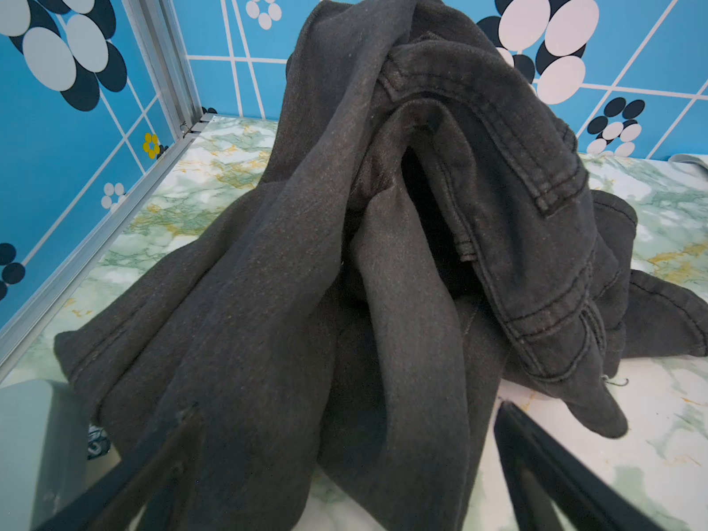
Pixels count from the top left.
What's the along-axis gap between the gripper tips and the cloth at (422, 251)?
2.5 in
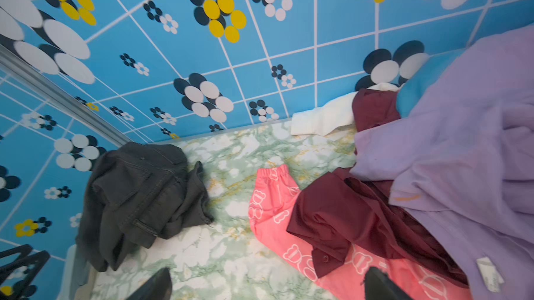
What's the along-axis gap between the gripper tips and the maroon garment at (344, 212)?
7.4 in
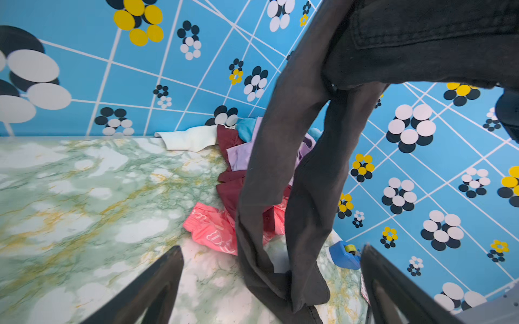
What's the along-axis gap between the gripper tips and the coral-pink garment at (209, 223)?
8.9 in
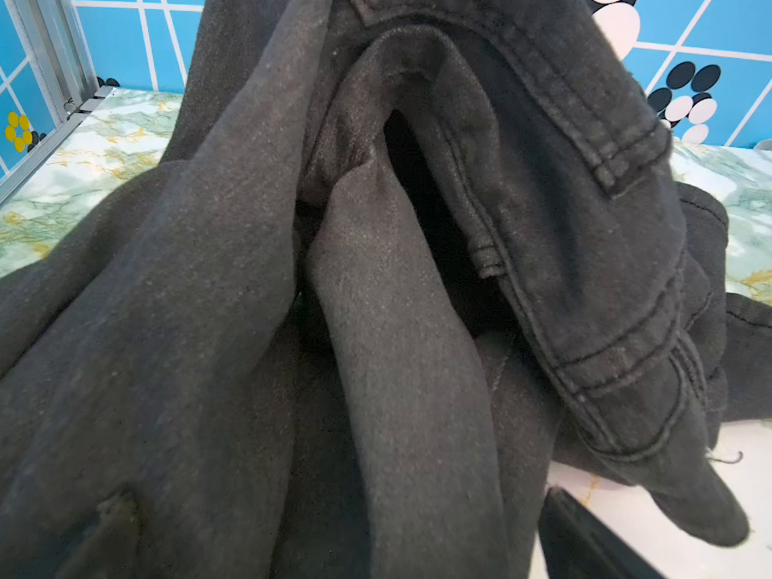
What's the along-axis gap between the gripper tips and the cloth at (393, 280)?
1.6 in
